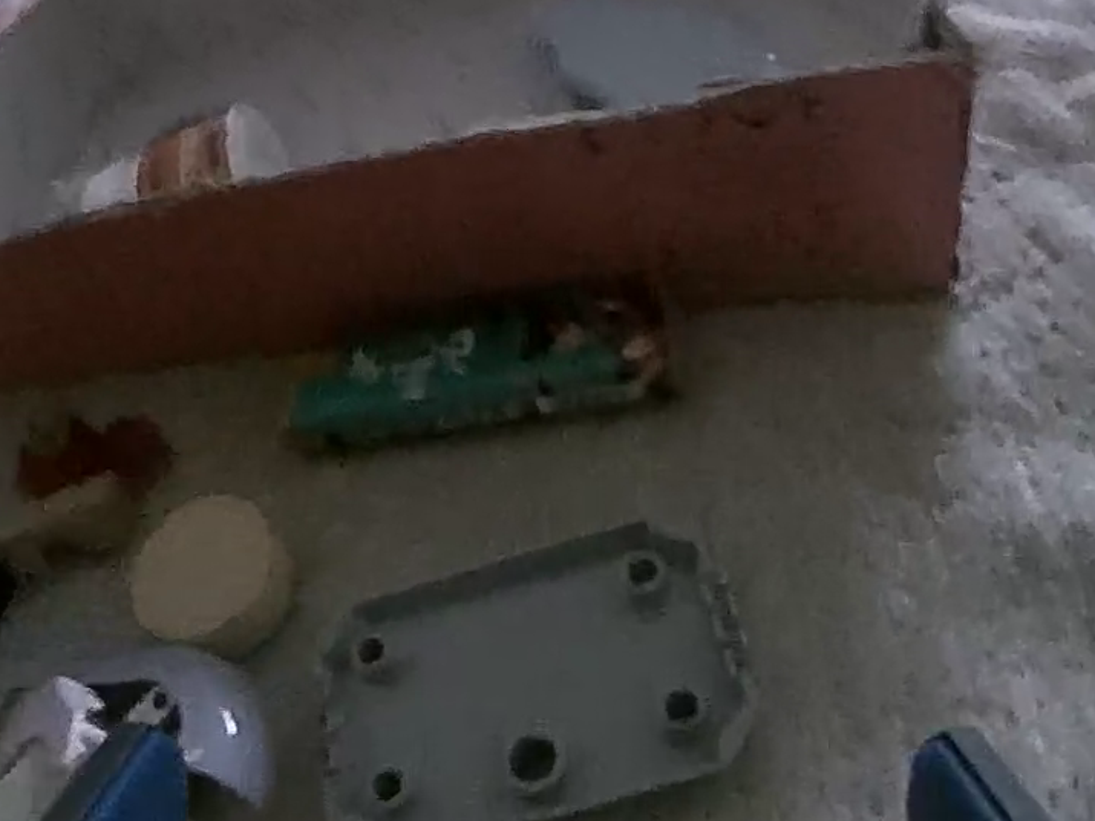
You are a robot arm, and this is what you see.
**Question:** Would the test x > width / 2 evaluate to true for the cream disc?
**Answer:** no

**Question:** Working rightmost-first in the camera view, which should be grasped before the other, the green packet seen at 475,369 or the cream disc?
**Answer:** the green packet

**Question:** If the photo is rotated 90 degrees clockwise, which ends up farther left: the green packet seen at 475,369 or the cream disc?
**Answer:** the cream disc

**Question:** Reading the photo as a north-up map, which of the cream disc or the green packet seen at 475,369 would you reach first when walking in from its northern edge?
**Answer:** the green packet

